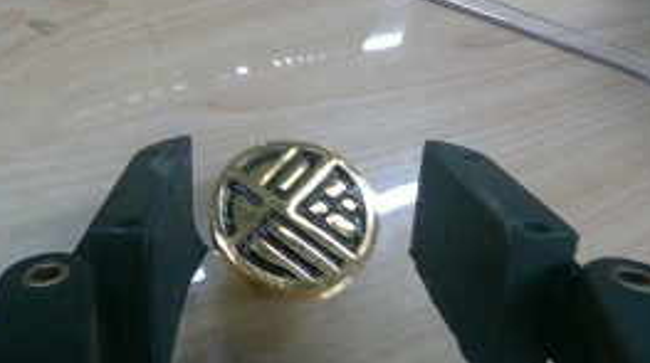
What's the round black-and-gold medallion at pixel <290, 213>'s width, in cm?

3.1 centimeters.

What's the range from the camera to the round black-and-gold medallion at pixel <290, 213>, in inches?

4.0 inches.

